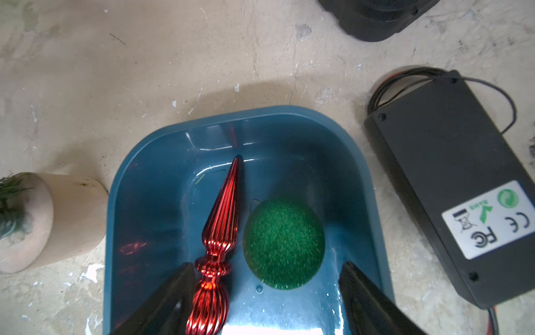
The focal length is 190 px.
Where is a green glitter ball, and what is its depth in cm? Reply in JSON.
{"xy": [283, 236], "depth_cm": 11.6}
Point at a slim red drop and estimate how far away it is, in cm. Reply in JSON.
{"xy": [209, 315], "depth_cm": 13.6}
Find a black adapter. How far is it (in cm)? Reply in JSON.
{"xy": [463, 183], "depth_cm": 12.7}
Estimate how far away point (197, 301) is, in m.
0.139
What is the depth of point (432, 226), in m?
0.129
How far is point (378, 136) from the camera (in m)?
0.144
